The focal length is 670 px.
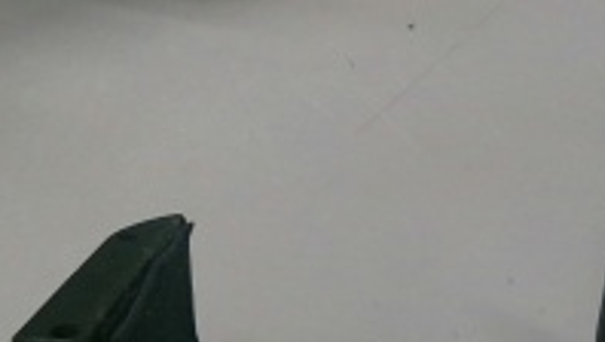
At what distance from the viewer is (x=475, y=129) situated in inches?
8.68

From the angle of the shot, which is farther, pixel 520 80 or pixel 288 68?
pixel 288 68

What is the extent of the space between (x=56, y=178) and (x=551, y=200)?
0.169 meters

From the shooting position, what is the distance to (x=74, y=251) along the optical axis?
0.680 ft

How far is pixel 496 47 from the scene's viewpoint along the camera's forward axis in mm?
263

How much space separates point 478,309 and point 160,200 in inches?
4.39

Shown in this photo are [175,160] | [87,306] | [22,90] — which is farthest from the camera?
[22,90]

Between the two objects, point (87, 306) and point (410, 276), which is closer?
point (87, 306)

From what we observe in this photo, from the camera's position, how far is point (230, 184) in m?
0.220

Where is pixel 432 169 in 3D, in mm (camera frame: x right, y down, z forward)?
(41, 0, 207)

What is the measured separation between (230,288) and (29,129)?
0.463 ft

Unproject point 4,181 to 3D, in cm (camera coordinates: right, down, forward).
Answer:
(-10.7, 0.5, 24.8)

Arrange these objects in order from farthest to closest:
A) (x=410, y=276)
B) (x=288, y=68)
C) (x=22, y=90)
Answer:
(x=22, y=90)
(x=288, y=68)
(x=410, y=276)

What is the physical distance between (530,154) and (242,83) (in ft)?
0.400

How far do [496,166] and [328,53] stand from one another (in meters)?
0.106

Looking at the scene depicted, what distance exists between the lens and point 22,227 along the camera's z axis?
22.3cm

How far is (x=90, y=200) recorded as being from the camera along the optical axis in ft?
0.748

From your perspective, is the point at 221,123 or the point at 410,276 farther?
the point at 221,123

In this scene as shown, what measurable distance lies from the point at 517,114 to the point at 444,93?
0.098 ft

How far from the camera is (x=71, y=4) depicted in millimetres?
389

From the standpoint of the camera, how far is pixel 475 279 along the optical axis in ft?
0.544

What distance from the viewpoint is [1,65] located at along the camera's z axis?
337 millimetres

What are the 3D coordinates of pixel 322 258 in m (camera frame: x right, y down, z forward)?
(0.006, 0.024, 0.183)
